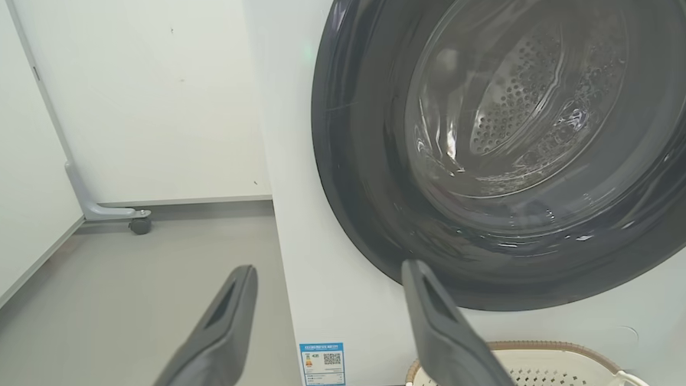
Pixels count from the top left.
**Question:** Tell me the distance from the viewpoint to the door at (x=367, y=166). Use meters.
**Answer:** 0.406 m

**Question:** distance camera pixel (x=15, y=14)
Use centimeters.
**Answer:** 81.7 cm

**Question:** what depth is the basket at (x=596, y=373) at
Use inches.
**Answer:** 20.0 in

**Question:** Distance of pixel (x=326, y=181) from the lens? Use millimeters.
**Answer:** 397 mm

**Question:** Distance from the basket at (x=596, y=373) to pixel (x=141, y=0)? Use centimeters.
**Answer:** 107.5 cm

